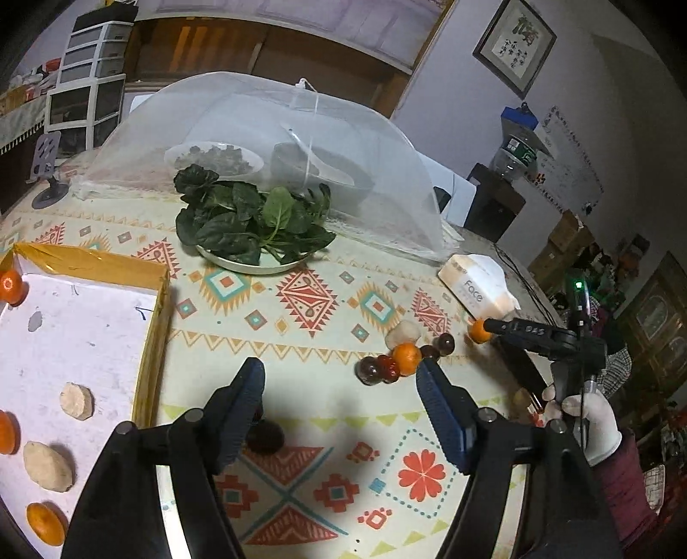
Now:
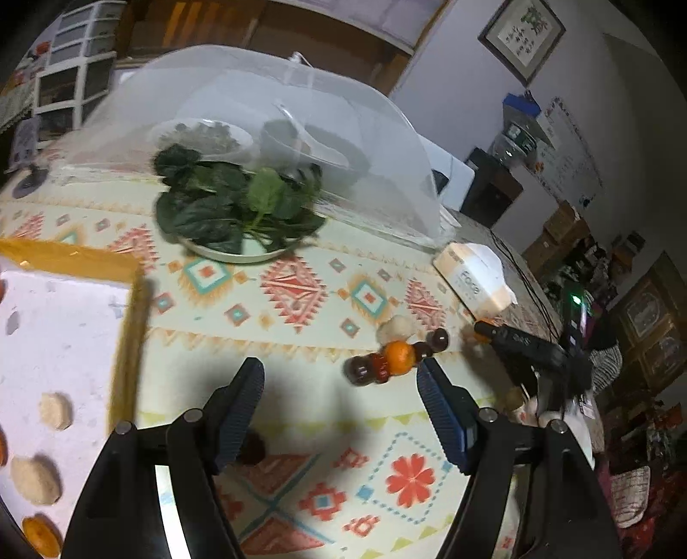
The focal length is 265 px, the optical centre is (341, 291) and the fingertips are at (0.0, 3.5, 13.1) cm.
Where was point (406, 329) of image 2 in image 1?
[413, 332]
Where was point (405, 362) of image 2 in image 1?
[413, 362]
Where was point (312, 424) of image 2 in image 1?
[325, 419]
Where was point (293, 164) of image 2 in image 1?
[303, 184]
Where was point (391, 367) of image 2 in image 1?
[399, 367]
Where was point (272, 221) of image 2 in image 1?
[286, 236]
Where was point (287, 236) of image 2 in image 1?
[300, 250]
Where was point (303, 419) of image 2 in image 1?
[317, 414]
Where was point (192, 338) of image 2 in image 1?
[213, 340]
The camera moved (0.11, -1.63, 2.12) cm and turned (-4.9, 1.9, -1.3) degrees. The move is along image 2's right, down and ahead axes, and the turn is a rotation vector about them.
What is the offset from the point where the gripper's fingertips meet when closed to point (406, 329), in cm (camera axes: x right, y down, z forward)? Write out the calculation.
Same point in image 1: (413, 332)
Lens distortion: small
Without the rotation = (413, 332) rotated by (4.9, -1.9, 1.3) degrees = (402, 310)
Disparity in y = 310 - 329 = -19 px
Pixels from centre = 310 - 291 = 19 px
Depth = (focal length · move down - pixels from centre · move ahead) / disparity = (265 · (-1.63) - 19 · 2.12) / (-19) = (-431.95 - 40.28) / (-19) = -472.23 / (-19) = 24.9 cm
Right of the camera ≈ 6.3 cm
Down from the camera ≈ 3.6 cm
From the fingertips = (right, down, depth) - fingertips = (6.3, 3.6, 24.9) - (0.0, 3.5, 13.1) = (6.3, 0.1, 11.8) cm
If I closed now, would that point be between the fingertips? no
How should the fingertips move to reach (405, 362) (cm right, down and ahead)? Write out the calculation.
Same point in image 1: (413, 362)
Lens distortion: small
Without the rotation = (413, 362) rotated by (4.9, -1.9, 1.3) degrees = (401, 339)
Disparity in y = 339 - 362 = -23 px
Pixels from centre = 339 - 291 = 48 px
Depth = (focal length · move down - pixels from centre · move ahead) / disparity = (265 · (-1.63) - 48 · 2.12) / (-23) = (-431.95 - 101.76) / (-23) = -533.71 / (-23) = 23.2 cm
Right of the camera ≈ 5.9 cm
Down from the camera ≈ 6.5 cm
From the fingertips = (right, down, depth) - fingertips = (5.9, 6.5, 23.2) - (0.0, 3.5, 13.1) = (5.9, 3.0, 10.1) cm
If I closed now, would that point be between the fingertips? no
